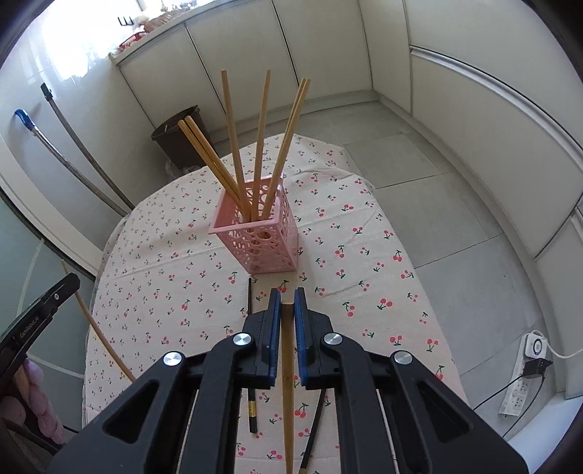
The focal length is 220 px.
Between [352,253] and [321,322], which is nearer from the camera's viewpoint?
[321,322]

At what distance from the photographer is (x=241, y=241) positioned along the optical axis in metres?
0.237

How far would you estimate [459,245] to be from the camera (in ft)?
1.607

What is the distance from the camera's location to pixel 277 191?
23.3cm

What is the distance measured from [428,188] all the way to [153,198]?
0.826 meters

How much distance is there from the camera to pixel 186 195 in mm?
451

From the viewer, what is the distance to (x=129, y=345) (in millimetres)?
281

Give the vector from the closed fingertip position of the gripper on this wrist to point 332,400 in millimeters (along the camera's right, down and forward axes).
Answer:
(46, 130, 59)

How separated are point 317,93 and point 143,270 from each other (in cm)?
112.8

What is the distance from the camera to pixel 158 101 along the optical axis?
2.791 feet

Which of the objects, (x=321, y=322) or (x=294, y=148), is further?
(x=294, y=148)

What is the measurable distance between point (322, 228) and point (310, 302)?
0.356 ft

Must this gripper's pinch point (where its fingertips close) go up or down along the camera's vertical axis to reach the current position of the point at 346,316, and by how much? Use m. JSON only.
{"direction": "down", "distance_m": 0.049}

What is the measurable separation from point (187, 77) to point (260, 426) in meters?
1.255

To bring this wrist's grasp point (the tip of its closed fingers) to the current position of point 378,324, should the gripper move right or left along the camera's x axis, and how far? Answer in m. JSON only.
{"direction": "right", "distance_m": 0.100}

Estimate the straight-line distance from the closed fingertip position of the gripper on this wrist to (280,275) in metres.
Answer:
0.163

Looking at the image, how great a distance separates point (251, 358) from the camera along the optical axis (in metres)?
0.068

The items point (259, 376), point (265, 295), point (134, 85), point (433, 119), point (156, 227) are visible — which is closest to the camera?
point (259, 376)

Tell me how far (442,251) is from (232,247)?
0.540 meters

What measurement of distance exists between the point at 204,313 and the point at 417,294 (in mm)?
275

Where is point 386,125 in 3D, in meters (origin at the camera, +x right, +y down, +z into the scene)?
(0.465, -0.540, 0.881)

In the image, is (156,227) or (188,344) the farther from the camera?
(156,227)

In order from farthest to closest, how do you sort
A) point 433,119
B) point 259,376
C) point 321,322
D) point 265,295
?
point 433,119
point 265,295
point 321,322
point 259,376

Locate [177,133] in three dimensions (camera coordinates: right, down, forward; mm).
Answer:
(-458, -448, 782)

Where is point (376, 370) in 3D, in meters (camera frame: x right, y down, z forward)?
(0.029, 0.043, 0.061)

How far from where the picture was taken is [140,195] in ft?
2.686

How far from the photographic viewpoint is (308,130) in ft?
3.244
